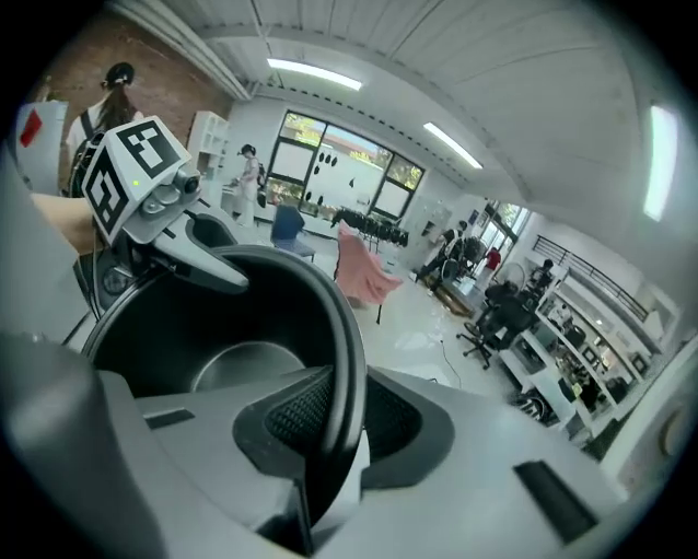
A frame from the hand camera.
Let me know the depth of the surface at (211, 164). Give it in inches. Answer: It's about 88.6 inches away.
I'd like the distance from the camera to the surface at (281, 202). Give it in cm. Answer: Somewhere near 367.7 centimeters.
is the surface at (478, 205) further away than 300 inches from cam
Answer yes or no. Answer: no
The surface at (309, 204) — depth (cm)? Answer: Approximately 379.4 centimeters.
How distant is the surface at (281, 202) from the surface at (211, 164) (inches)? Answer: My estimate is 69.4 inches.
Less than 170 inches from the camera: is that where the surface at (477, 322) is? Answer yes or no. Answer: yes
